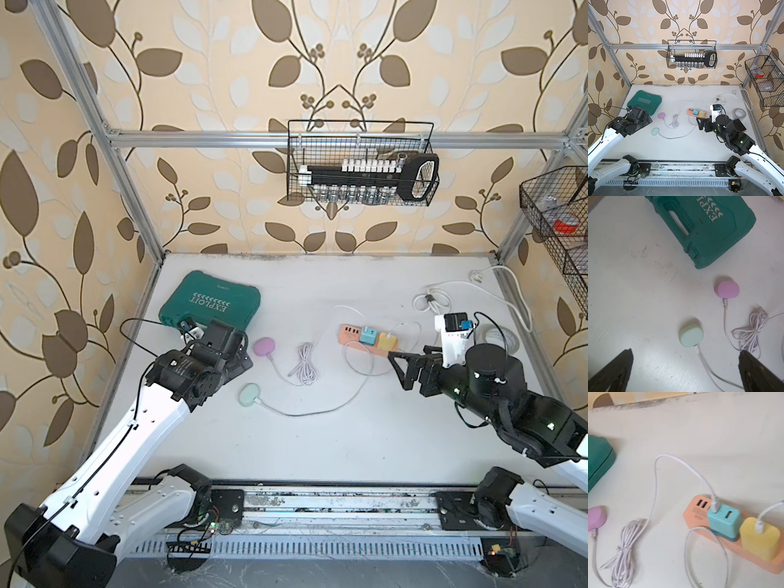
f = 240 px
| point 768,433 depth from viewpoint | 49.1 cm |
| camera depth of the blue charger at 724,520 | 33.3 cm |
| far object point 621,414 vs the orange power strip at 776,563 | point 621,414 |
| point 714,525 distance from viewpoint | 35.0 cm |
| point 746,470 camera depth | 45.5 cm |
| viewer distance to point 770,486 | 42.1 cm |
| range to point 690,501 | 45.0 cm |
